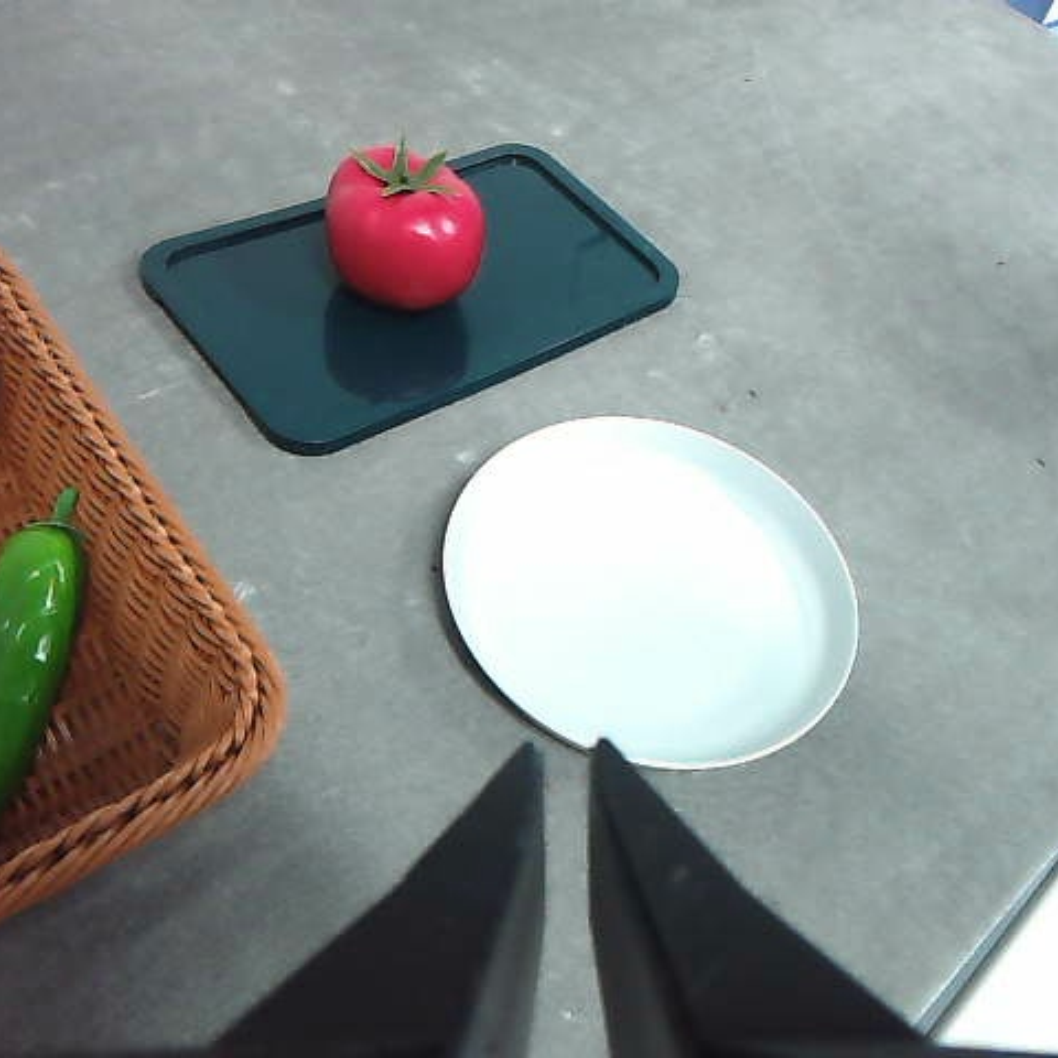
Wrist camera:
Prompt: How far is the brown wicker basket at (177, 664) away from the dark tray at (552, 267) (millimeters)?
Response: Best guess: 336 mm.

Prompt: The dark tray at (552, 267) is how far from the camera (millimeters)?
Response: Roughly 590 mm from the viewpoint.

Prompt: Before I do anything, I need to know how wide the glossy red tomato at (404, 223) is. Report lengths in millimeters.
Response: Best guess: 80 mm.

